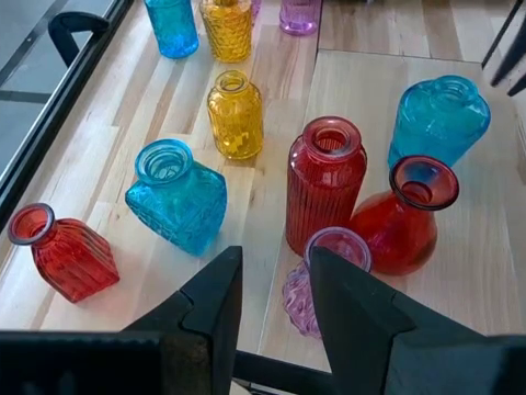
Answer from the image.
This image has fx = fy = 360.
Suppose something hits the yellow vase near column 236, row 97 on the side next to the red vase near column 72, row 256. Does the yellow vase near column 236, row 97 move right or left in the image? Right
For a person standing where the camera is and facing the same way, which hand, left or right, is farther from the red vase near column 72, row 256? Right
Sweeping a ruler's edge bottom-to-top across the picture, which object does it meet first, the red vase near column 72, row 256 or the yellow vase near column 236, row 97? The red vase
